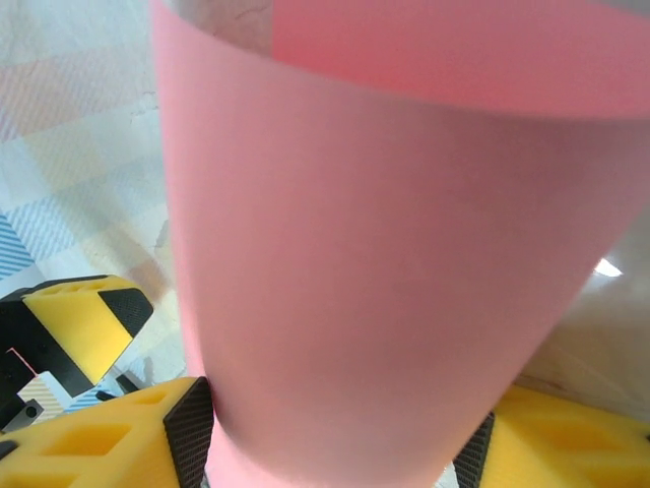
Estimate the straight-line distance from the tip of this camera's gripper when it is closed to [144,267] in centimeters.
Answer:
16.0

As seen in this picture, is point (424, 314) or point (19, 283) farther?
point (19, 283)

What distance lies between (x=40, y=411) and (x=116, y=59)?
194 mm

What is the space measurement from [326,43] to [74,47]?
11.8cm

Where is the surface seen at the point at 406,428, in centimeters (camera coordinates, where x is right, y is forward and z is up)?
(1.6, 7.3, -3.4)

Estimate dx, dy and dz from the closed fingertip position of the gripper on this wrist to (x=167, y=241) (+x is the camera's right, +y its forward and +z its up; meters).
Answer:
(-0.069, 0.081, 0.037)

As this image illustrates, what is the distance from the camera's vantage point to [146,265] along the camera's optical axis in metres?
0.213

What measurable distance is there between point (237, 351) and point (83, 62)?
127mm

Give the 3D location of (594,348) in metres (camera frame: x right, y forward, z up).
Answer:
(0.047, 0.067, -0.018)

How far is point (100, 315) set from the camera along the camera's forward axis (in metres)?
0.197

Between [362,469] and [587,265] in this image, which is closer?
[587,265]

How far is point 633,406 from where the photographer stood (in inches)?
2.68

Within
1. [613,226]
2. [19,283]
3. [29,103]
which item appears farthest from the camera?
[19,283]

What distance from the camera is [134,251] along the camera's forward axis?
21.4 cm

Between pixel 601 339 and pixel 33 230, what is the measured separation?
19.70 inches

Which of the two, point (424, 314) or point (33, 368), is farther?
point (33, 368)

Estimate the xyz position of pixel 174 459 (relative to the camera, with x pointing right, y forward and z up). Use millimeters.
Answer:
(-27, 72, -39)

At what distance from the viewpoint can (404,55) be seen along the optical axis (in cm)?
6.3

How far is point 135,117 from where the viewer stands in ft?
0.446

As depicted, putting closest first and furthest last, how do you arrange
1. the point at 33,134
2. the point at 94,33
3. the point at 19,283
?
the point at 94,33 → the point at 33,134 → the point at 19,283

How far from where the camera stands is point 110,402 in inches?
3.00

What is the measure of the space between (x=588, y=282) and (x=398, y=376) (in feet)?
0.110

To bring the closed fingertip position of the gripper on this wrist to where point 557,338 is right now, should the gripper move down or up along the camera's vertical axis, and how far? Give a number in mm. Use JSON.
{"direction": "up", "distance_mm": 18}

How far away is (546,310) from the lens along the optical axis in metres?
0.063

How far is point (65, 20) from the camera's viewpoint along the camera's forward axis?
135mm

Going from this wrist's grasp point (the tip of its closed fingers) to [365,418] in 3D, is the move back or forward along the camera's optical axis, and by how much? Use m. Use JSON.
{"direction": "back", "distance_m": 0.021}
